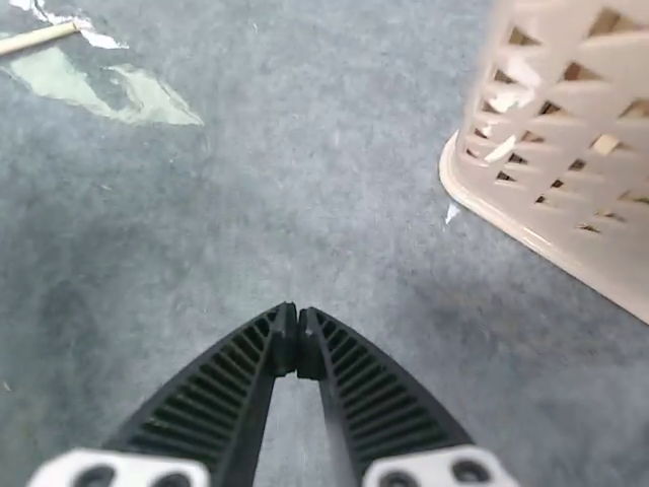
Q1. which of the spot at (621, 111) and the spot at (88, 115) does the camera see from farther away
A1. the spot at (88, 115)

Q2. Compute the depth of the spot at (385, 324) in camera coordinates.
A2. 190 millimetres

Q3. The spot at (395, 162) is further than the spot at (543, 232) by how much?
A3. 28 millimetres

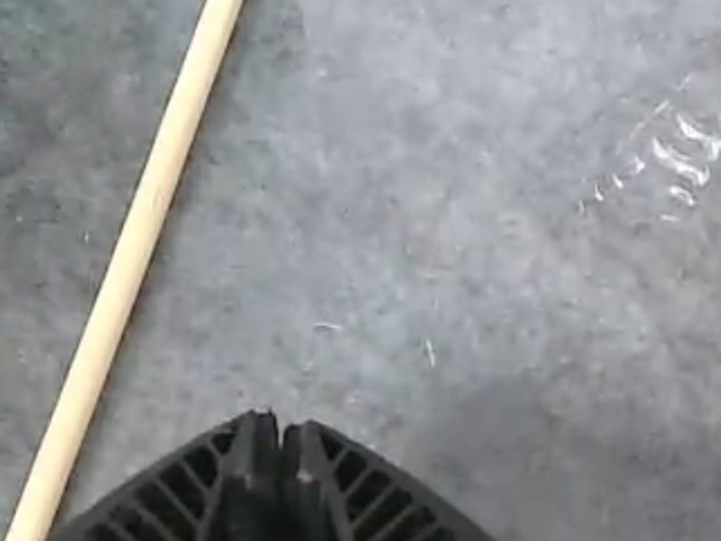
Q4. which of the spot at (257, 203) and the spot at (263, 443) does the camera see from farther away
A4. the spot at (257, 203)

Q5. Compute the depth of the spot at (90, 286) in camera coordinates.
A5. 169 millimetres

